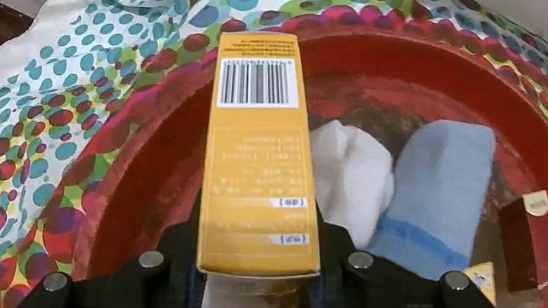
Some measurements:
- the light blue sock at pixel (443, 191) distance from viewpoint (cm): 13.7
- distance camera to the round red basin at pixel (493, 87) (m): 0.189
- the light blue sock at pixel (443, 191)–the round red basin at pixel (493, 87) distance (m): 0.113
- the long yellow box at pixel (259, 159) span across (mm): 30
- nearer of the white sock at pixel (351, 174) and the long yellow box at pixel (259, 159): long yellow box
